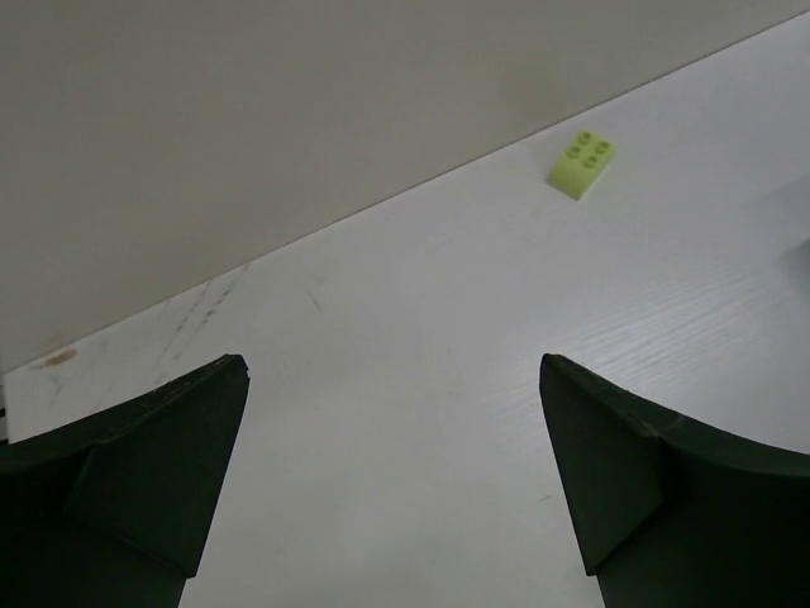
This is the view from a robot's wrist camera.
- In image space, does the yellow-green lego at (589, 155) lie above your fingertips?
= yes
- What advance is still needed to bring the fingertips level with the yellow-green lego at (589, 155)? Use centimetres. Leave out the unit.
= 26.7
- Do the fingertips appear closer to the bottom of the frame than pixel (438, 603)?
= no
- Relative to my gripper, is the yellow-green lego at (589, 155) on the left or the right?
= right
